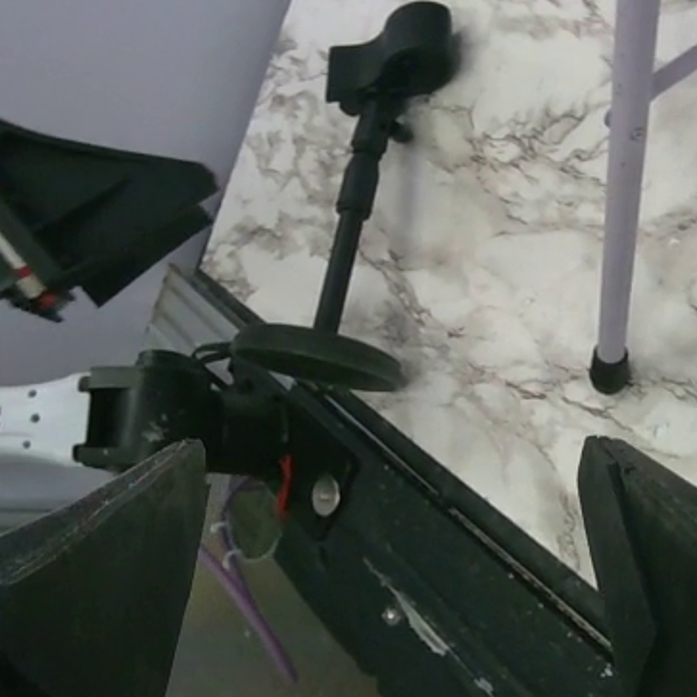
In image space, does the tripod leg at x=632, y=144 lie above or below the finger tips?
above
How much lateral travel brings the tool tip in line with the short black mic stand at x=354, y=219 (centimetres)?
left 4.0 cm
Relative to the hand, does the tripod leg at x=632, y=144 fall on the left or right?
right
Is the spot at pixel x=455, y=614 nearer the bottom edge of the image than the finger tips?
yes
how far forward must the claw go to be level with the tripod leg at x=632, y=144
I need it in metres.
0.145 m
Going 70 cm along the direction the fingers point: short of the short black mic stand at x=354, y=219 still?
no
